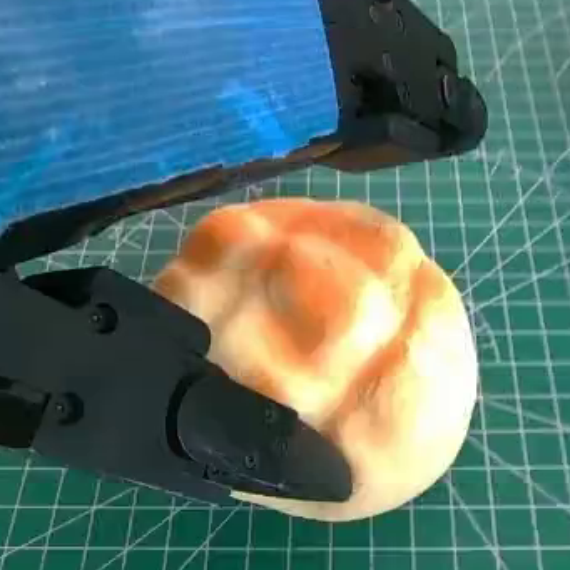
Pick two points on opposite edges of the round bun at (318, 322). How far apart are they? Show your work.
True span ≈ 7.2 cm
Edges: (271, 200), (391, 508)
Span in pixels = √((391 − 271)² + (508 − 200)²) = 331 px
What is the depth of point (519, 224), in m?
0.196
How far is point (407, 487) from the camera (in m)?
0.129
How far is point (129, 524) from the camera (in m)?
0.153
